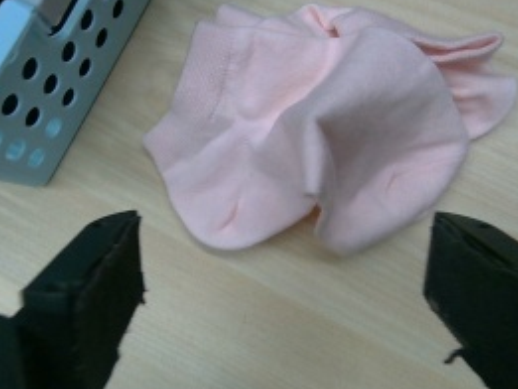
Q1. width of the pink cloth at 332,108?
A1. 14.5 centimetres.

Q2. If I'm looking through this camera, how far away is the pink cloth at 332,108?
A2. 16.5 centimetres.

